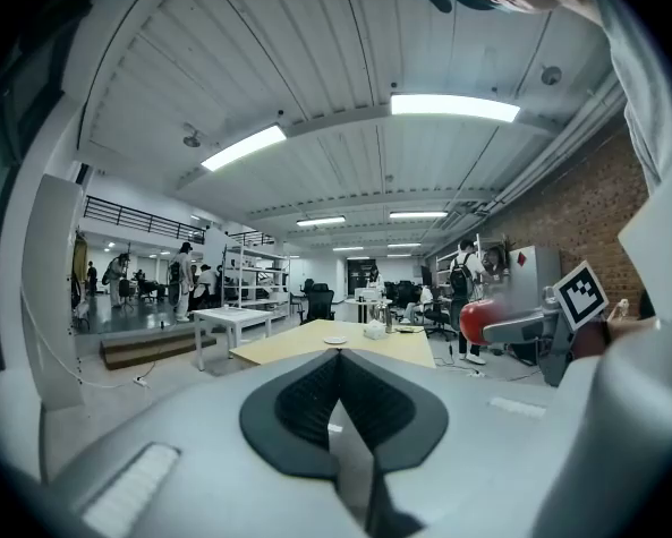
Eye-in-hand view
how about the spot located at (477, 319), is it farther than 0.4 meters from the camera
Format: JSON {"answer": false}
Estimate the distance from the camera to the spot at pixel (272, 359). Measure in metres. Format: JSON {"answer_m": 0.74}
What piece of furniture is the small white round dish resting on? It is resting on the light yellow table.
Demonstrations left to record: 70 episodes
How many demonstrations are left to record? 70 episodes
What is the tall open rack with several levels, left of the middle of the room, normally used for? It is normally used for storing things on its shelves.
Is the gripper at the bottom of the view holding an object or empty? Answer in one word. Empty
